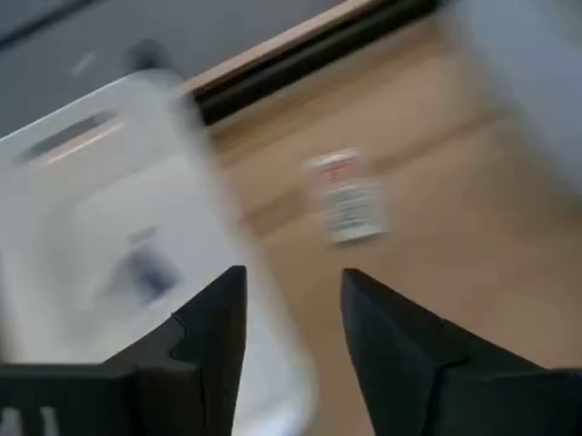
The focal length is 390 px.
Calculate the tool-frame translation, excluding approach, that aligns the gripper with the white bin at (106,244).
Left: 4.8 inches / down: 2.1 inches.
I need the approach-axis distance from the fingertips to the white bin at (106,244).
~6.2 inches.
